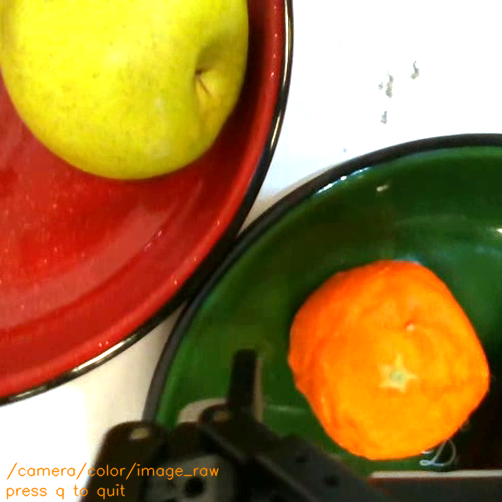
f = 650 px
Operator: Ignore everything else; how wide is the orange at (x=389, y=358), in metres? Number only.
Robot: 0.057
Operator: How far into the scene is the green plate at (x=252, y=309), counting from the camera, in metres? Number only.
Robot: 0.229
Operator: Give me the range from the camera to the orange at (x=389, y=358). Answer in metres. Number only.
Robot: 0.192
